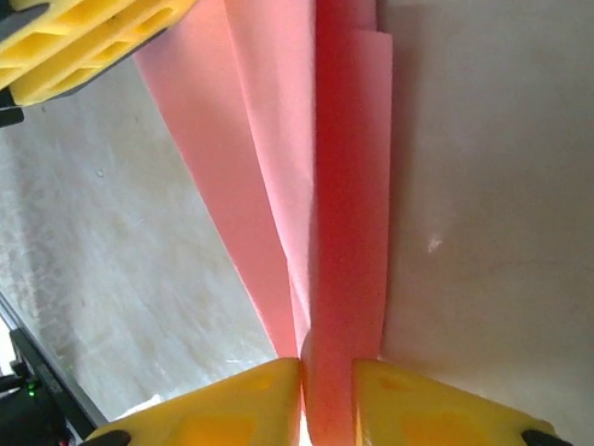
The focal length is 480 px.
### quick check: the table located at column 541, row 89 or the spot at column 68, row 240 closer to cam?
The table located at column 541, row 89 is nearer the lens.

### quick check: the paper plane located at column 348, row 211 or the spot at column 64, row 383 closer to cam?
The paper plane located at column 348, row 211 is nearer the lens.

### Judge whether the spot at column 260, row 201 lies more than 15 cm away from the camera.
no

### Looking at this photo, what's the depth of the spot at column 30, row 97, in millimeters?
It's 101 mm away.

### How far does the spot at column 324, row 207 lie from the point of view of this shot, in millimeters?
Its depth is about 87 mm.

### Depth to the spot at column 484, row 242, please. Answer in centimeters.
Approximately 7.4 cm.

